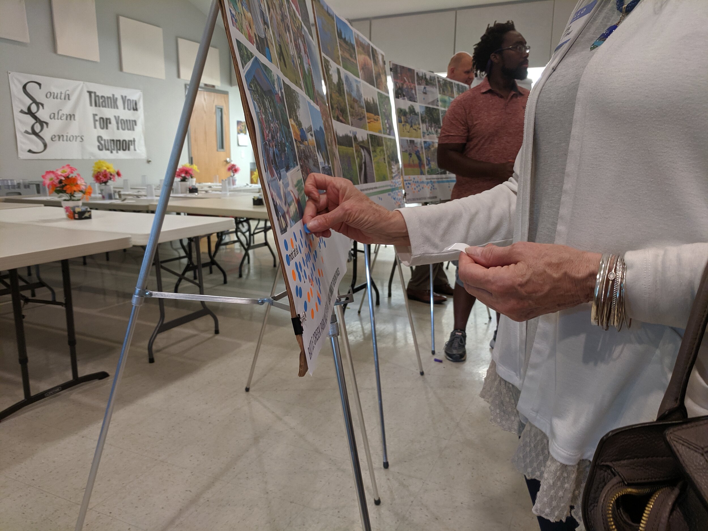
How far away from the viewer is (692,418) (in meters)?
0.50

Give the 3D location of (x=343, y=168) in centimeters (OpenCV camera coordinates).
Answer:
(-4, -32, 151)

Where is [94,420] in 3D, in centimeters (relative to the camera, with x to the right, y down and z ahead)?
(-119, 71, 209)

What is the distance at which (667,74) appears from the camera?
0.59 meters

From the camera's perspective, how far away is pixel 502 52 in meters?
2.39

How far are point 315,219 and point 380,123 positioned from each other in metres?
1.47

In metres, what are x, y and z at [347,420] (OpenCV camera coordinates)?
(-0.01, 0.34, 0.99)

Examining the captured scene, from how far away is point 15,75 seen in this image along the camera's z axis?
231 inches

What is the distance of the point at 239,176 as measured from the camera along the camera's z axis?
10.3m

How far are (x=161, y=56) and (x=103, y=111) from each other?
5.25 ft

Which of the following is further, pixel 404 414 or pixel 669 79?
pixel 404 414

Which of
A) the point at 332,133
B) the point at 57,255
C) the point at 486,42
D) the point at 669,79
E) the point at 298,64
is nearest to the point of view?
the point at 669,79

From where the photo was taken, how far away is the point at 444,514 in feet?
5.17

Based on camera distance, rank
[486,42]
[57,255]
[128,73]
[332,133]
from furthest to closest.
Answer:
1. [128,73]
2. [486,42]
3. [57,255]
4. [332,133]

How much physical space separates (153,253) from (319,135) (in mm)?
500

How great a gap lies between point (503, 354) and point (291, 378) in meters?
1.80

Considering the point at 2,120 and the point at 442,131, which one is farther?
the point at 2,120

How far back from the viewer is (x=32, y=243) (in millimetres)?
2064

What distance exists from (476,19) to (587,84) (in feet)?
26.7

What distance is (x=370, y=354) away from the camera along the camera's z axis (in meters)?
2.84

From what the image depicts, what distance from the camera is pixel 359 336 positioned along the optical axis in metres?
3.17

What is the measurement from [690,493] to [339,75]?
155 centimetres

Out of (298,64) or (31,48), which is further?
(31,48)
